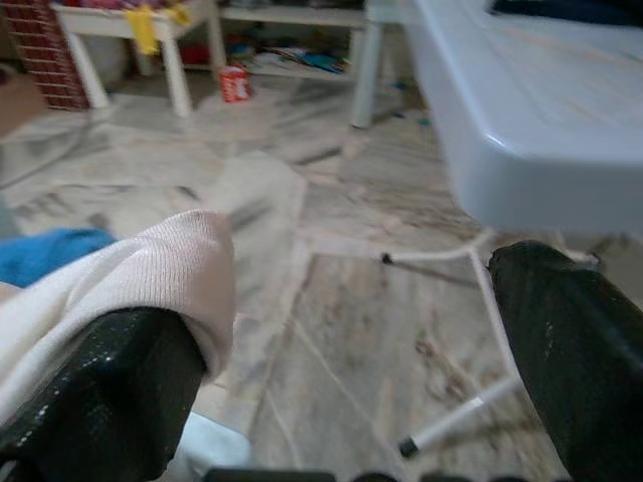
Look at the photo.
Q1. Camera distance of the surface at (389,268)? Tell me briefly.
A1. It's 114.3 centimeters away.

Q2. Estimate depth: the surface at (70,340). Tell me briefly.
A2. 7.0 centimeters, roughly.

Q3. At what distance from the camera does the surface at (489,452) appear? Tell me briefly.
A3. Estimated at 79.9 centimeters.

Q4. Give me the depth of the surface at (323,298). Tell me briefly.
A4. That's 106.3 centimeters.

